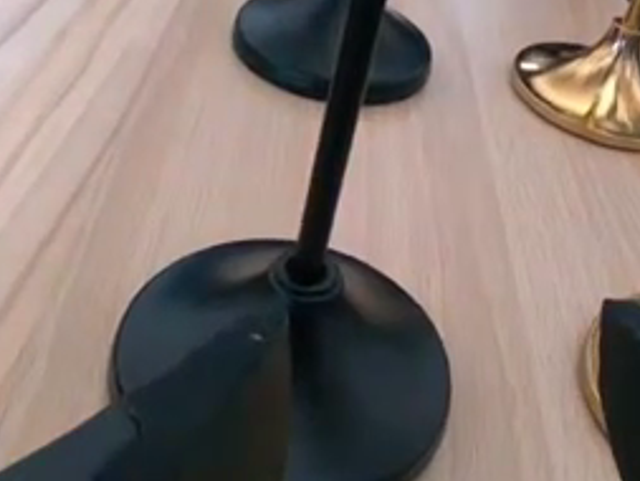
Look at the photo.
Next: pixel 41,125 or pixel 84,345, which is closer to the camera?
pixel 84,345
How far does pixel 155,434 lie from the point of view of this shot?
0.070 metres
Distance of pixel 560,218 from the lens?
0.233 metres
